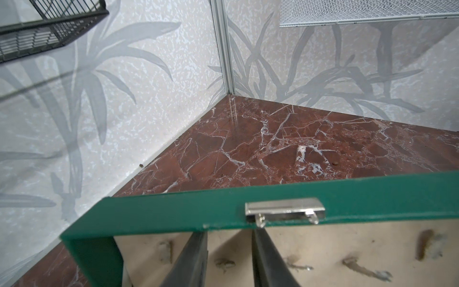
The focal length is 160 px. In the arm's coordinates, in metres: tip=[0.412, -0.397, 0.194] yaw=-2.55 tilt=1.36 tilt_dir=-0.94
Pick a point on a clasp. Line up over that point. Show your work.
Clasp: pixel (285, 211)
Where the gripper would land: (228, 233)
Offset right in the picture ≈ 0.029 m
Offset up in the picture ≈ -0.006 m (as if seen from straight overhead; perspective puts the point's pixel above the landing spot)
Picture right, in the arm's axes = (cos(yaw), sin(yaw)) = (cos(-2.55), sin(-2.55)) = (-0.830, -0.558)
Picture up, in the arm's axes = (-sin(yaw), cos(yaw)) = (0.558, -0.830)
Move = offset right * picture right + offset up * picture up = 0.029 * (-0.830, -0.558) + (-0.006) * (0.558, -0.830) = (-0.027, -0.011) m
Target = tip + move = (0.412, -0.397) + (-0.027, -0.011) = (0.385, -0.408) m
Length of the move = sqrt((-0.027)^2 + (-0.011)^2) = 0.029 m
Already lined up (within 0.02 m)? 0.029 >= 0.02, so no
